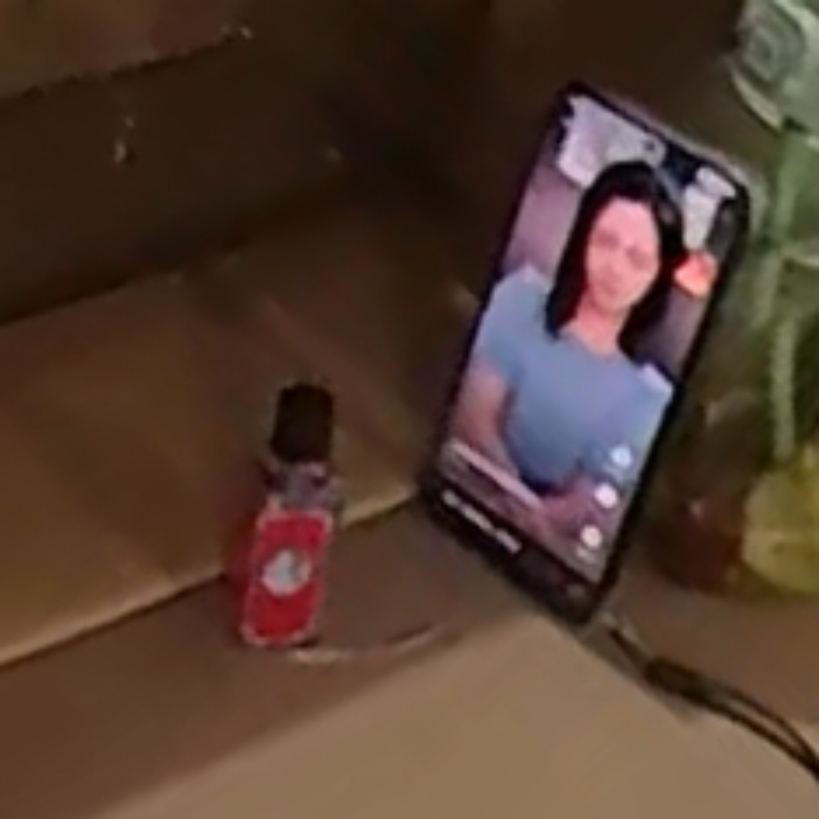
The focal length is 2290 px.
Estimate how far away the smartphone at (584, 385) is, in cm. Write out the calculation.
Edges: (667, 127), (499, 564)
Real span across the view ≈ 14.3 cm
Span in pixels = √((667 - 499)² + (564 - 127)²) = 468 px
Depth = focal length × real span / span in pixels = 2290 × 14.3 / 468 = 70.0 cm
